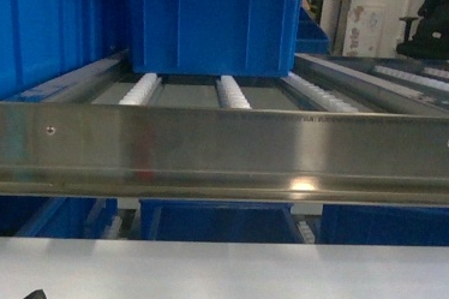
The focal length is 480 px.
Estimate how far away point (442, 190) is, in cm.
53.6
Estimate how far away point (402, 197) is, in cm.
53.5
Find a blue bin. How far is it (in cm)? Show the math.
Pixel: (189, 28)
Endpoints: (130, 26), (295, 30)
Apparent size = √((295 − 130)² + (30 − 26)²) = 165 px
True size ≈ 32.5 cm
Depth = focal length × true size ÷ apparent size = 480 × 32.5 ÷ 165 = 94.5 cm
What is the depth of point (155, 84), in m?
0.874
